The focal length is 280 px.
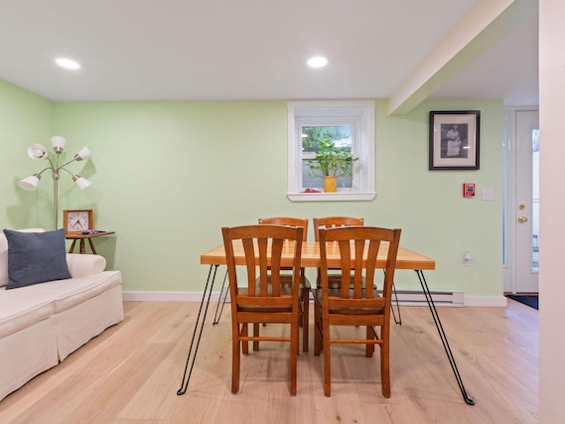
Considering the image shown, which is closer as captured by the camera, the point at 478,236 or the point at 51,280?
the point at 51,280

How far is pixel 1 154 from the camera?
104 inches

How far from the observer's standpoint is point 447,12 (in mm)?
1650

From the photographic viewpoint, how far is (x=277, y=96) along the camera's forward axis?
2.97 m

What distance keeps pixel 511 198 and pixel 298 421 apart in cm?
343

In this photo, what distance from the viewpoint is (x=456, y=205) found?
9.81ft

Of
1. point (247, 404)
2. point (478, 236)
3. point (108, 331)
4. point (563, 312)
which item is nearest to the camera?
point (563, 312)

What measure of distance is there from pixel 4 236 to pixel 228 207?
182 cm

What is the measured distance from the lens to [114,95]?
2.96m

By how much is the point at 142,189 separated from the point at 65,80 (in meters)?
1.17

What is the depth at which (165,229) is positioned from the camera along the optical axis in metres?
3.15

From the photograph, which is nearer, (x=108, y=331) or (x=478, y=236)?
(x=108, y=331)

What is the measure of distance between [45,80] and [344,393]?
138 inches

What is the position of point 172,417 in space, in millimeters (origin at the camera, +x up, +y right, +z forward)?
(-998, -534, 1387)

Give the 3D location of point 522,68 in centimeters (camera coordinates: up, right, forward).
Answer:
(119, 200, 231)

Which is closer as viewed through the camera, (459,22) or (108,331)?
(459,22)

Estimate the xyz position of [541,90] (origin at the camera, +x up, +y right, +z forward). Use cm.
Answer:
(51, 110, 118)

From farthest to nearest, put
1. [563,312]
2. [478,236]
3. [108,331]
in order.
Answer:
[478,236]
[108,331]
[563,312]

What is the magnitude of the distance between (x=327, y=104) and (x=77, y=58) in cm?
223

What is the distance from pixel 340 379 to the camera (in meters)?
1.68

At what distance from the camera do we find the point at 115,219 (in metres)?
3.16

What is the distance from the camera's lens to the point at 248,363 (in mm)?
1868

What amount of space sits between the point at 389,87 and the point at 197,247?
258cm
